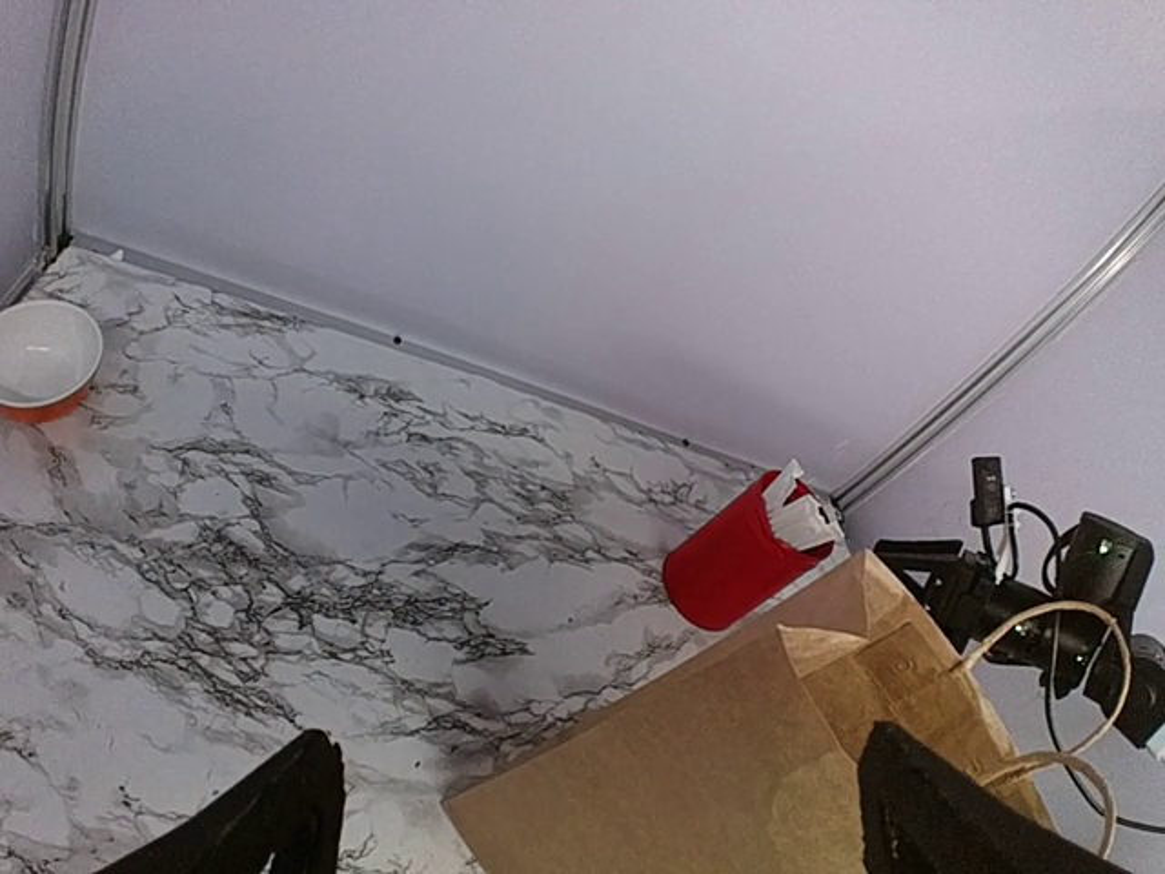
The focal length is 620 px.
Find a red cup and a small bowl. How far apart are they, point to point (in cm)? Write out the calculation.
Red cup: pixel (730, 565), depth ≈ 57.1 cm
Small bowl: pixel (59, 368), depth ≈ 37.3 cm
Gap in the image plane ≈ 60.1 cm
Depth gap = 57.1 - 37.3 = 19.8 cm
Straight-line distance = sqrt(gap in the image plane^2 + depth gap^2) = sqrt(60.1^2 + 19.8^2) = 63.3 cm
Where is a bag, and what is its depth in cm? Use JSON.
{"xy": [721, 769], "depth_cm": 21.6}
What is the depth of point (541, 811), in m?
0.30
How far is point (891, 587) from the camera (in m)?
0.28
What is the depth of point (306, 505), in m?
0.47
